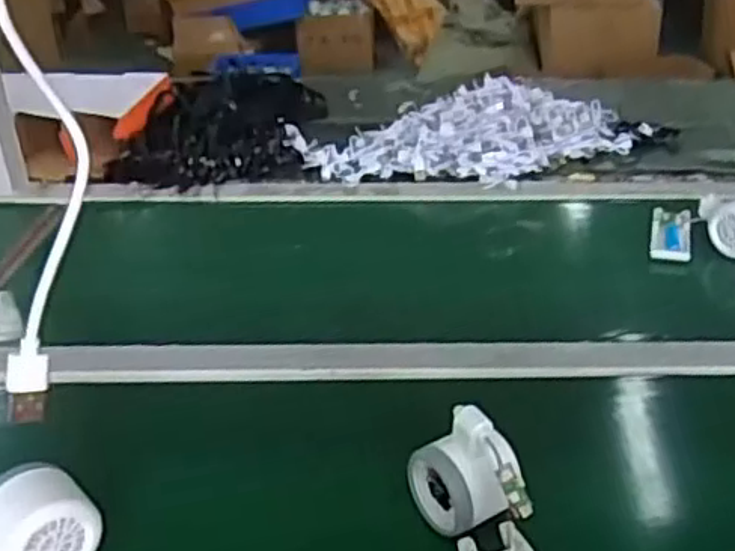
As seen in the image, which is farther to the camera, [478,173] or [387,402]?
[478,173]

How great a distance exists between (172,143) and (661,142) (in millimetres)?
629

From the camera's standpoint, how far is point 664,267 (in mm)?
850

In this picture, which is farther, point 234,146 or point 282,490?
point 234,146

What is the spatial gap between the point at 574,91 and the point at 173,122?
57.7 centimetres

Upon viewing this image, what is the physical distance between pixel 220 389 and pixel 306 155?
0.524m

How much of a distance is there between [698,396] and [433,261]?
0.310m

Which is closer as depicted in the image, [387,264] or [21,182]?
[387,264]

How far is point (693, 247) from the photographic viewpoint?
87.8cm

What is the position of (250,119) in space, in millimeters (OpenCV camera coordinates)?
(-154, -208, 1184)

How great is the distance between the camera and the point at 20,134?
109.3cm

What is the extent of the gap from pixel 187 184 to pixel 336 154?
18.2 cm

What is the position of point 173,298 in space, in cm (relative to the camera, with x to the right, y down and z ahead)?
(-19.4, 2.4, 90.9)

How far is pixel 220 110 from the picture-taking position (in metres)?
1.199

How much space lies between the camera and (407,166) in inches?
41.12

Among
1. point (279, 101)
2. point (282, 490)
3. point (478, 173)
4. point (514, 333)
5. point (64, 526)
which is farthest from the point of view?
point (279, 101)

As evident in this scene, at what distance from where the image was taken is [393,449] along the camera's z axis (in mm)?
635

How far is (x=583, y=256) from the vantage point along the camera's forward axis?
0.881 m

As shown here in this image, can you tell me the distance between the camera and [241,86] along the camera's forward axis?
1.251 meters

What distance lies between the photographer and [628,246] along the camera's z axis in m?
0.911

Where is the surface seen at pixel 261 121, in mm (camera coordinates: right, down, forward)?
(-140, -205, 1182)

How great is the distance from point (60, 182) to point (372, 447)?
2.034ft

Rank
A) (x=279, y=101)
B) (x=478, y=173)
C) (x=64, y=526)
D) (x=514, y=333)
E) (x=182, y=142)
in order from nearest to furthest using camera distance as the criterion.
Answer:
1. (x=64, y=526)
2. (x=514, y=333)
3. (x=478, y=173)
4. (x=182, y=142)
5. (x=279, y=101)
